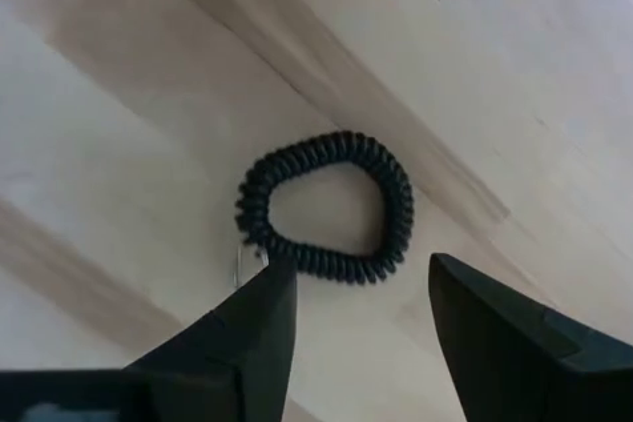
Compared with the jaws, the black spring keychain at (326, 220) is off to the left.
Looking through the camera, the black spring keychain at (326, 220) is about 15 cm away.
